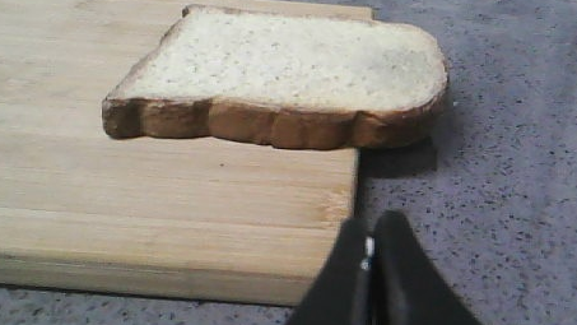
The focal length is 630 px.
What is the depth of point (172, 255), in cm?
19.8
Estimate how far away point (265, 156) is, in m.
0.251
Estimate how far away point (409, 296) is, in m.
0.083
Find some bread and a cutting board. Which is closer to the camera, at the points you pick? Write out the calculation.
Bread: pixel (325, 83), depth ≈ 27.2 cm
Cutting board: pixel (73, 208), depth ≈ 21.5 cm
Compare the depths: 21.5 < 27.2
Closer to the camera: cutting board
